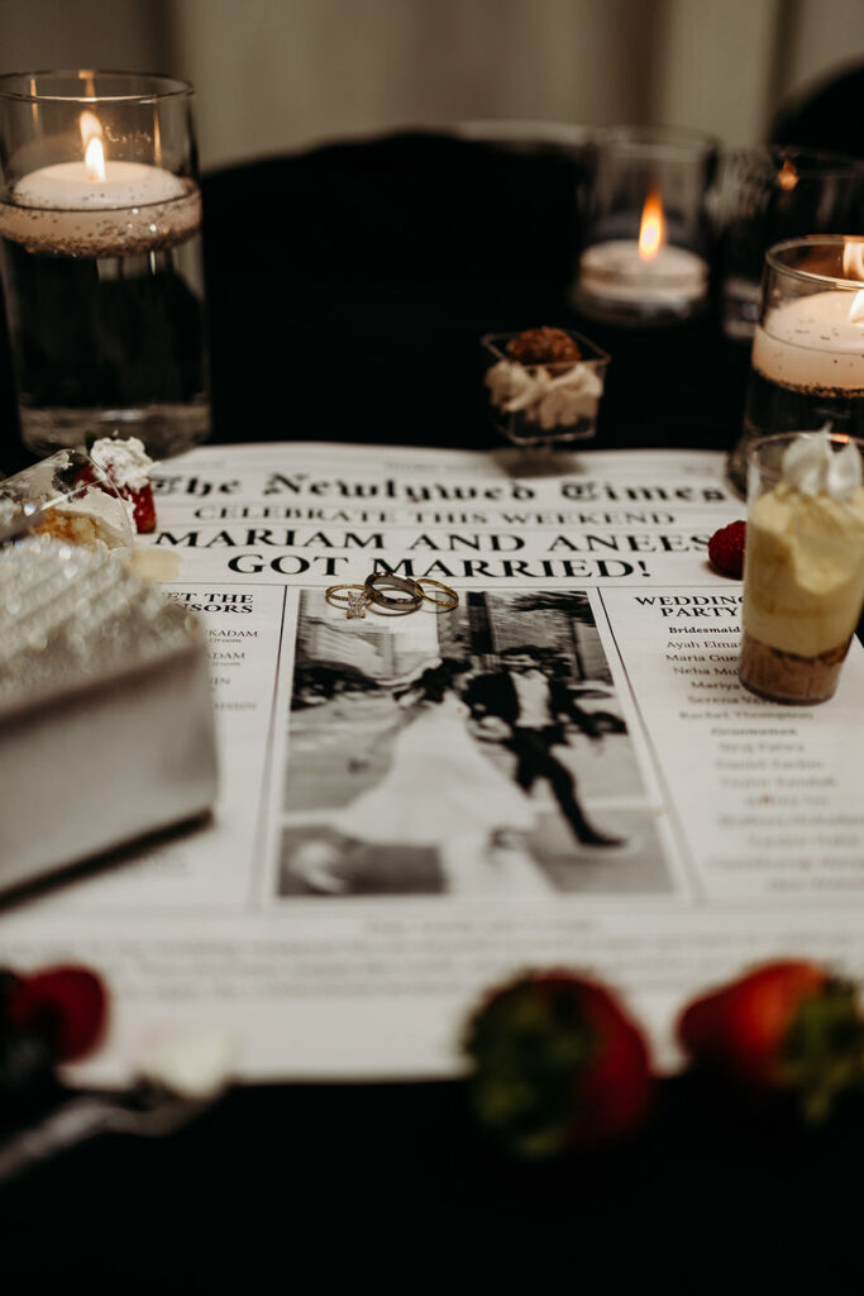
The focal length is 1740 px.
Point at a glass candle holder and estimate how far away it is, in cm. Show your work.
Position in the image: (645, 225)
Edge pixels: (635, 322), (655, 129)
Size in the image = sqrt((655 - 635)^2 + (322 - 129)^2) = 194 px
Real size: about 10.3 cm
Depth = focal length * real size / size in the image = 1740 * 10.3 / 194 = 92.4 cm
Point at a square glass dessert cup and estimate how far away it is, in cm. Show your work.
Position in the image: (544, 391)
Edge pixels: (486, 385), (601, 396)
Size in the image = sqrt((601 - 486)^2 + (396 - 385)^2) = 116 px
Real size: about 5.2 cm
Depth = focal length * real size / size in the image = 1740 * 5.2 / 116 = 78.0 cm
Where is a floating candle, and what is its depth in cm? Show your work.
Position in the image: (643, 274)
Edge pixels: (580, 268), (707, 279)
Size in the image = sqrt((707 - 580)^2 + (279 - 268)^2) = 127 px
Real size: about 6.7 cm
Depth = focal length * real size / size in the image = 1740 * 6.7 / 127 = 91.8 cm
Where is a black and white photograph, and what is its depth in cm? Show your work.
Position in the image: (462, 757)
Edge pixels: (290, 730), (640, 780)
Size in the image = sqrt((640 - 290)^2 + (780 - 730)^2) = 354 px
Real size: about 12.5 cm
Depth = focal length * real size / size in the image = 1740 * 12.5 / 354 = 61.4 cm
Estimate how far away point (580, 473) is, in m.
0.81
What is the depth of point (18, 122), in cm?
73.5
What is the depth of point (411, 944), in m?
0.55
